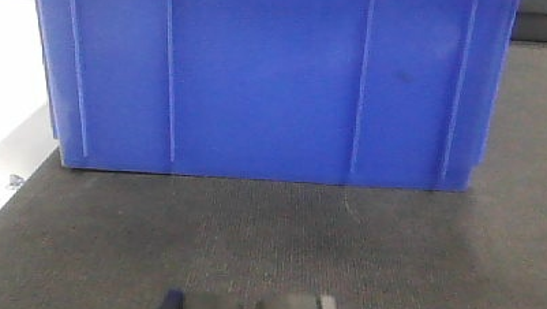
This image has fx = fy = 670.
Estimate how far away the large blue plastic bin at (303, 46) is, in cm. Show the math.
Physical size ≈ 32.7 cm
Endpoints: (39, 31), (505, 59)
Size in pixels = √((505 - 39)² + (59 - 31)²) = 467 px
Distance = focal length · physical size / size in pixels = 670 · 32.7 / 467 = 46.9 cm
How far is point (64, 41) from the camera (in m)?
0.481
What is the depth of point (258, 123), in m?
0.496
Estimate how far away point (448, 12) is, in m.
0.452
